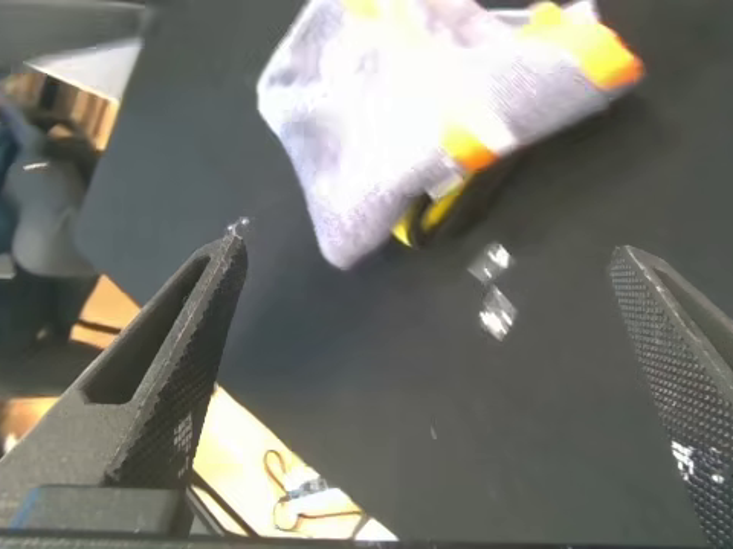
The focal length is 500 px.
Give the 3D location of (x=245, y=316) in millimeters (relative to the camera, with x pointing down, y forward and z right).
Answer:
(40, 478, -115)

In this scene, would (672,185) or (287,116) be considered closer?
(672,185)

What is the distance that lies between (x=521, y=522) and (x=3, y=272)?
1.159 meters

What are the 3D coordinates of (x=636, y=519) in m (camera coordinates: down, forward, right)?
(0.141, 0.275, 0.155)

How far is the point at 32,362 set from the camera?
1.118m

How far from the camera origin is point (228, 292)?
115 mm

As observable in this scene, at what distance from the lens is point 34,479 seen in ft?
0.229

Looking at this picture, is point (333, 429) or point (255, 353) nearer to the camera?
point (333, 429)

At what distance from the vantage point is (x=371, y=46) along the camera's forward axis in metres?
0.317

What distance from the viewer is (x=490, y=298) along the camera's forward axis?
342 mm

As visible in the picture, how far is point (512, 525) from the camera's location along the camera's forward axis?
1.030 ft

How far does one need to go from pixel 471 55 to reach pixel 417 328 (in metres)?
0.190

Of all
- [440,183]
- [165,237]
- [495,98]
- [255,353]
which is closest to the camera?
[495,98]

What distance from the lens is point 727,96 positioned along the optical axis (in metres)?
0.278

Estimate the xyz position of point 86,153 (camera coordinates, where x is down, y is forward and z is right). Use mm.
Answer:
(-271, 1128, -624)

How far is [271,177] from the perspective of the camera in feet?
1.580

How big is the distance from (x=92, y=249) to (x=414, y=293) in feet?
1.547

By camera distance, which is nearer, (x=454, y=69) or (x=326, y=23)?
(x=454, y=69)

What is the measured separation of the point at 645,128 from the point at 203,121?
0.439m

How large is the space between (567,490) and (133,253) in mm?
518

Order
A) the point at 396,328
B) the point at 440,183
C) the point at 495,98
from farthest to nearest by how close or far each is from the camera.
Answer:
the point at 396,328 > the point at 440,183 > the point at 495,98

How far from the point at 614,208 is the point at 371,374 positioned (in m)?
0.211

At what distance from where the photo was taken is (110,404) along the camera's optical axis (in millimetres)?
86
